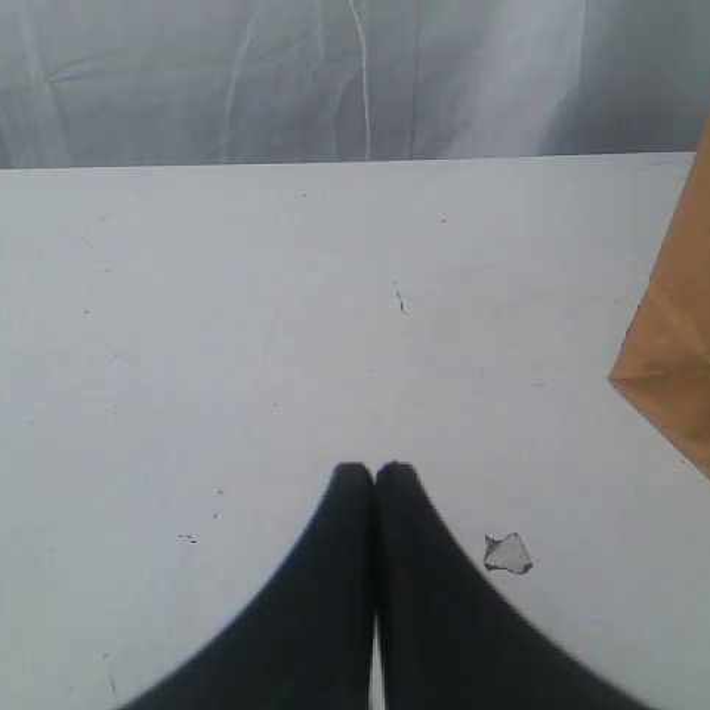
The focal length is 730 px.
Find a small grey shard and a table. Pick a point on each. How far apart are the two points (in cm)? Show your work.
Small grey shard: pixel (506, 555), depth ≈ 31.9 cm
Table: pixel (190, 296), depth ≈ 50.0 cm
Difference in the image plane ≈ 21.7 cm
Depth difference = 50.0 - 31.9 = 18.1 cm
Distance = √(difference in the image plane² + depth difference²) = √(21.7² + 18.1²) = 28.3 cm
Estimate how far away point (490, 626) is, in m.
0.072
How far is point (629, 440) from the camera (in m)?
0.384
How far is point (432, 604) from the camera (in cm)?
7.6
